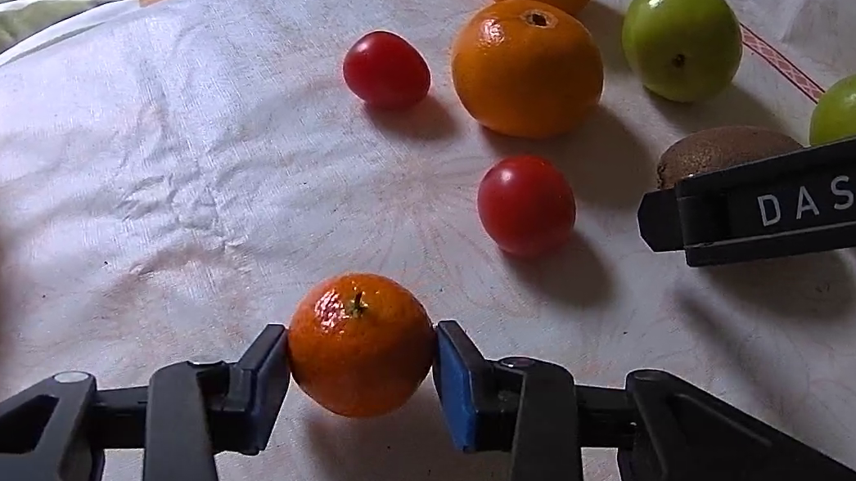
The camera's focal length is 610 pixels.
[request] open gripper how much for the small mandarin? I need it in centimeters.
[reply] The physical width of the small mandarin comes out to 3.5 cm.
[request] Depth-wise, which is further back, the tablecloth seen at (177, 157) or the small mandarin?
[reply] In terms of distance to the camera, between the tablecloth and the small mandarin the larger belongs to the tablecloth.
